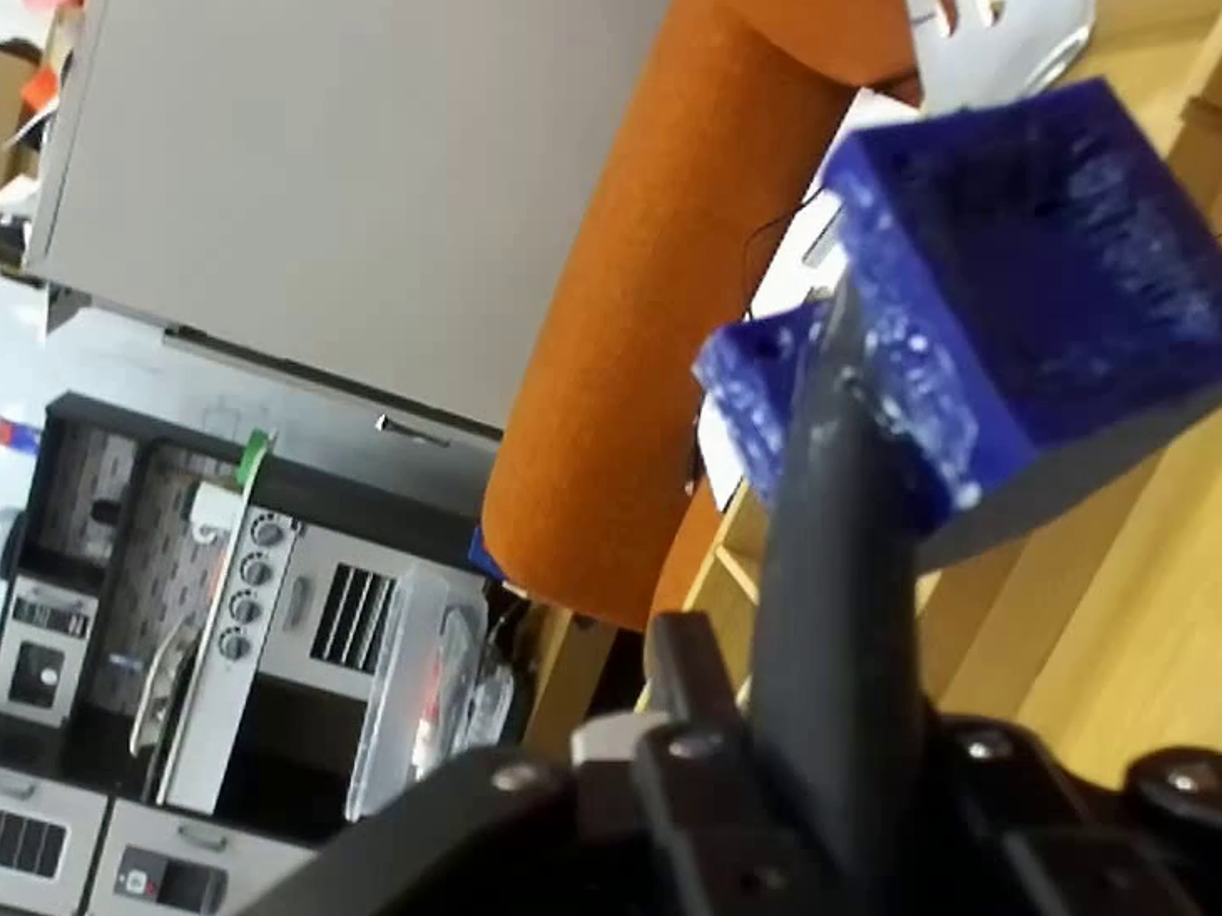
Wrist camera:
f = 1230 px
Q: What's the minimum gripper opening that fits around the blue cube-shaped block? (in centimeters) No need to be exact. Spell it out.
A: Four centimetres.
